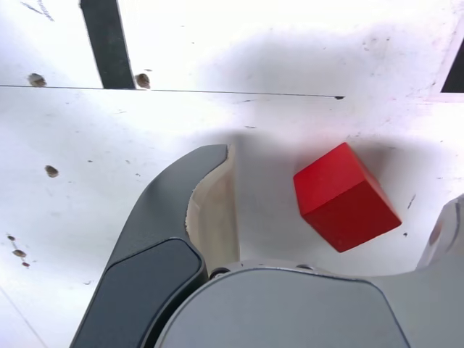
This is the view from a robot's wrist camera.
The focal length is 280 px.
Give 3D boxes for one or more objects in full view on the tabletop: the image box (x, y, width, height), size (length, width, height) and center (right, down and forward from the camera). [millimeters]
red cube: [294, 143, 108, 109], [40, 38, 44], [65, 11, 167] mm

